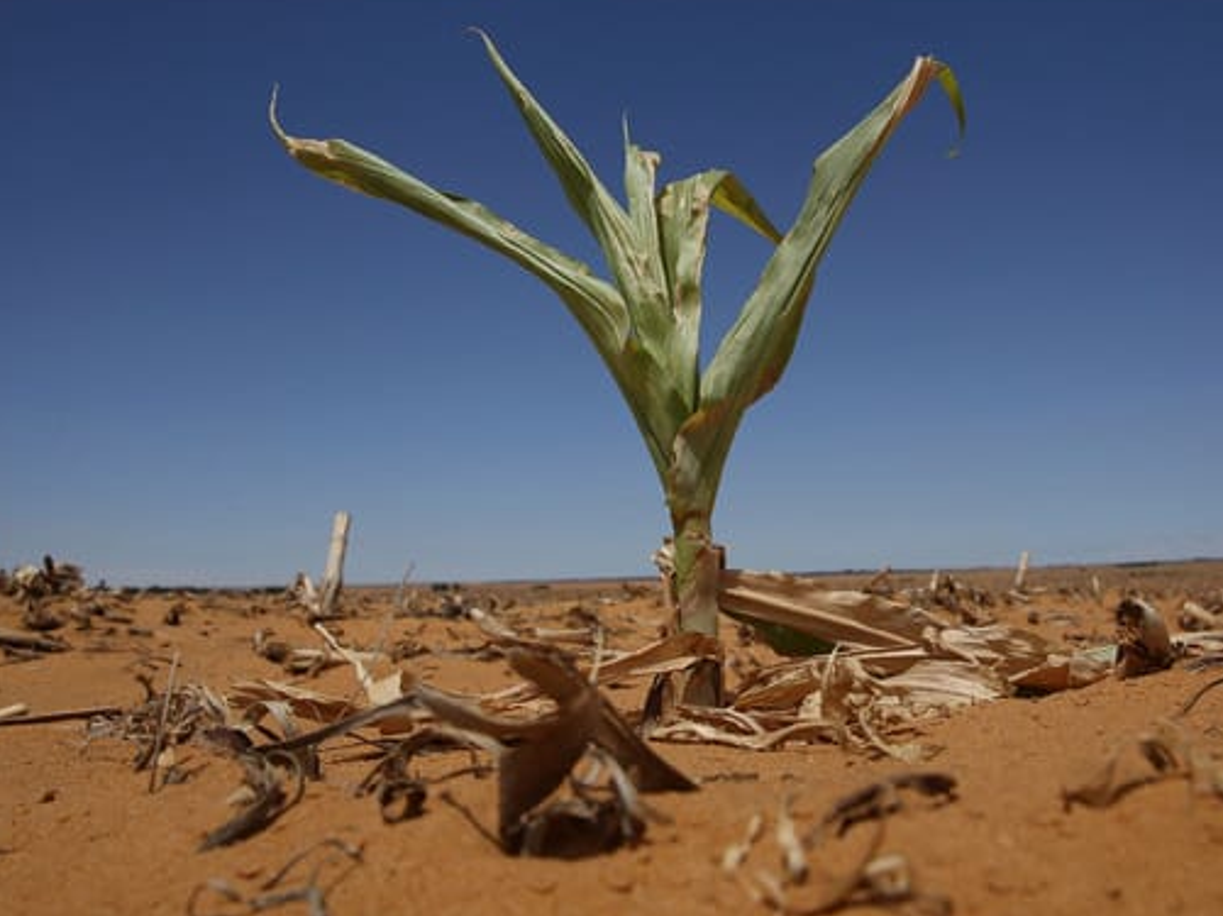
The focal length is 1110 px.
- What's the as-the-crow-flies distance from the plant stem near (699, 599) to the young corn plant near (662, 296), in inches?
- 7.4 in
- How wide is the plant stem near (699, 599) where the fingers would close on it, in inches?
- 1.0 in
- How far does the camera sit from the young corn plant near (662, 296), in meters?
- 0.683 m
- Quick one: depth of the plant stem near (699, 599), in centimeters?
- 64.4 cm
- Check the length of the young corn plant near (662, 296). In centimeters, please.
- 43.2 cm
